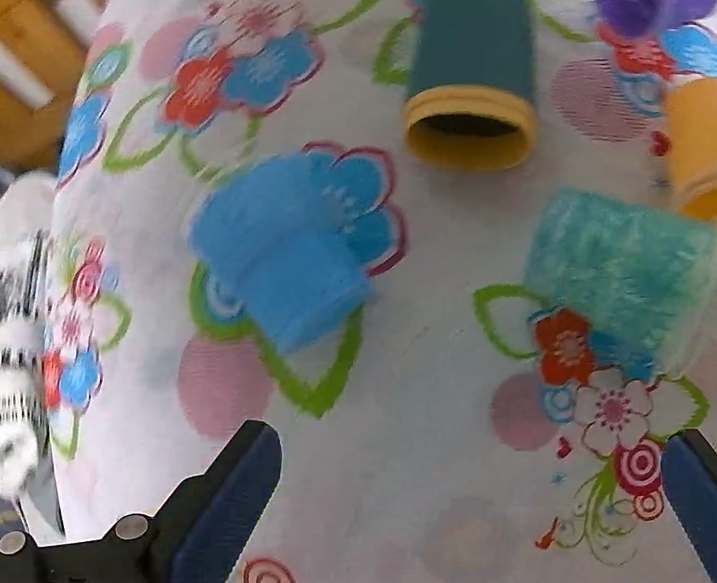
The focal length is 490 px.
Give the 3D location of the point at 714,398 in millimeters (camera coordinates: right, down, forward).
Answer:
(178, 57, 194)

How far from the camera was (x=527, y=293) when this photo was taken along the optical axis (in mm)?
230

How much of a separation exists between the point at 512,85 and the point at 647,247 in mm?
100

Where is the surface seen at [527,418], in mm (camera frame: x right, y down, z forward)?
(78, 61, 215)

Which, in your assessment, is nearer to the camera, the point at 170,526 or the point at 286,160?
the point at 170,526

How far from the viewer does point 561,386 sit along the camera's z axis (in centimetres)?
21.5

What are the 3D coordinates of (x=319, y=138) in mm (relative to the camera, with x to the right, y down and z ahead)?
(-25, -89, 278)

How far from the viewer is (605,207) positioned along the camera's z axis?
17.9cm

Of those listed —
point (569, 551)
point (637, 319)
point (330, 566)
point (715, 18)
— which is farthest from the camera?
point (715, 18)

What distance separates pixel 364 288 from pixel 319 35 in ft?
0.646

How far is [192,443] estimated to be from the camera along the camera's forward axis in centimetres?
24.7

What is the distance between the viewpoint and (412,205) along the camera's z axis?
0.254 m

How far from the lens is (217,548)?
0.274 feet

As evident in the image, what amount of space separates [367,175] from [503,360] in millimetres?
124

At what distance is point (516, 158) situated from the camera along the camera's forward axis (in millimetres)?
235

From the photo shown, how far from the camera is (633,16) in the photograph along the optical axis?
243 mm

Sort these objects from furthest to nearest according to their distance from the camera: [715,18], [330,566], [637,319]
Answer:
1. [715,18]
2. [330,566]
3. [637,319]

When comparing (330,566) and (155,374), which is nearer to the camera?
(330,566)

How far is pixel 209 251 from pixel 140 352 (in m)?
0.102

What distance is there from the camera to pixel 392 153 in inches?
10.42

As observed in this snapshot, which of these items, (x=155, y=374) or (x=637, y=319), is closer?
(x=637, y=319)

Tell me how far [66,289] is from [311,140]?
0.643 ft

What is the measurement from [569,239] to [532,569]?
0.158 meters
